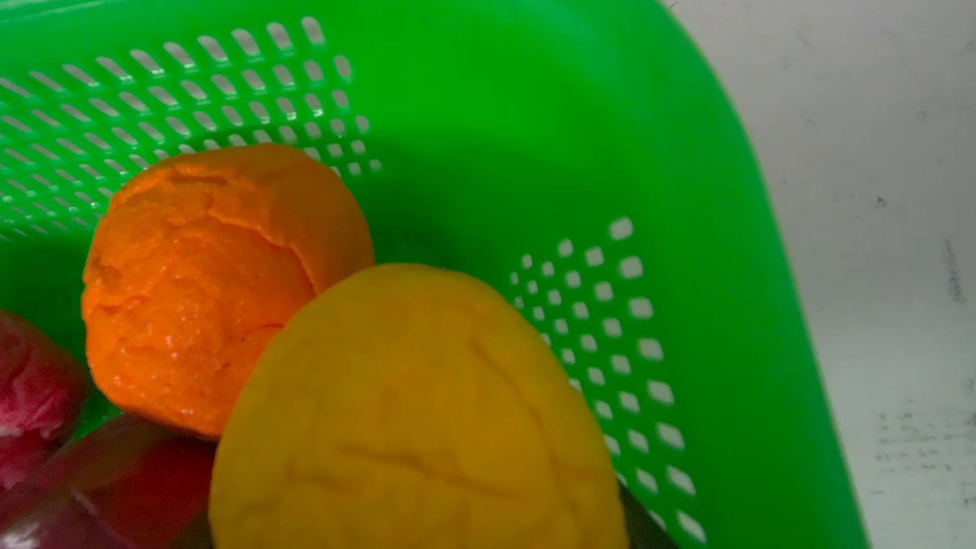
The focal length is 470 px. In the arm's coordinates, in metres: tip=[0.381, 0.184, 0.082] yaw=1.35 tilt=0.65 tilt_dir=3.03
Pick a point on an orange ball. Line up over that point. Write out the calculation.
Orange ball: at (220, 289)
Going straight down, the gripper lands at: (441, 416)
Offset right in the image ≈ -0.043 m
Offset up in the image ≈ 0.037 m
Image right, in the arm's axes = (cos(yaw), sin(yaw)) = (cos(1.35), sin(1.35)) = (0.219, 0.976)
Image up, in the arm's axes = (-sin(yaw), cos(yaw)) = (-0.976, 0.219)
Move = offset right × image right + offset up × image up = -0.043 × (0.219, 0.976) + 0.037 × (-0.976, 0.219) = (-0.046, -0.034) m
Target = tip + move = (0.381, 0.184) + (-0.046, -0.034) = (0.335, 0.150) m
Length of the move = √((-0.046)² + (-0.034)²) = 0.057 m
Already lined up (within 0.02 m)? 0.057 ≥ 0.02, so no
